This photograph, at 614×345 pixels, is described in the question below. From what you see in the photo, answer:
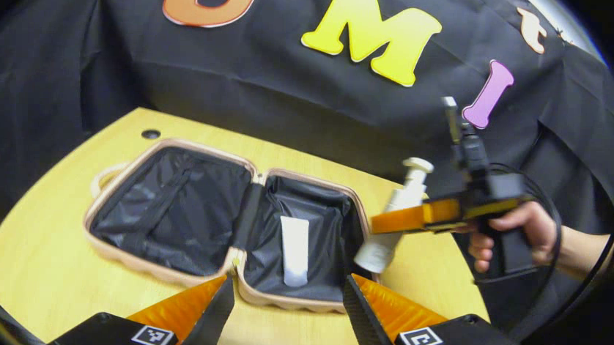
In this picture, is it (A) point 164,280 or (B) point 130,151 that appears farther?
(B) point 130,151

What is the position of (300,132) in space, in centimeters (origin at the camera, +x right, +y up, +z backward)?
(-1.9, 13.2, -66.2)

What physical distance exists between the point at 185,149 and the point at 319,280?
1.206 feet

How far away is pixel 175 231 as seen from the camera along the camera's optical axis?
26.8cm

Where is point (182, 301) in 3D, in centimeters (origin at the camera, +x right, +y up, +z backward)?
(-6.5, -7.6, -9.1)

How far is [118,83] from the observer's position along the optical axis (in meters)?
0.496

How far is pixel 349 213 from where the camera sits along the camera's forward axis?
1.576 ft

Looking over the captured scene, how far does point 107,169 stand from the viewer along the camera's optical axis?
0.300 m

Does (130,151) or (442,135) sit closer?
(130,151)

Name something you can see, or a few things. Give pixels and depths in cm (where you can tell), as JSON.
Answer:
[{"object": "open suitcase", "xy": [228, 224], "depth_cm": 31.9}, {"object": "worktop", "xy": [47, 239]}]

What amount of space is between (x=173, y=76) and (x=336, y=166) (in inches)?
22.94

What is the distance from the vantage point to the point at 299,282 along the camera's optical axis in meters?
0.308

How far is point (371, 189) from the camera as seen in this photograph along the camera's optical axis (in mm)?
687

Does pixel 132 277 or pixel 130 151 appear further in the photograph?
pixel 130 151

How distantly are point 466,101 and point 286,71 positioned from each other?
1.843 feet

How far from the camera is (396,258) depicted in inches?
18.35

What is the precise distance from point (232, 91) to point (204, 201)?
15.21 inches

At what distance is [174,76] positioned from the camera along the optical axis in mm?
527
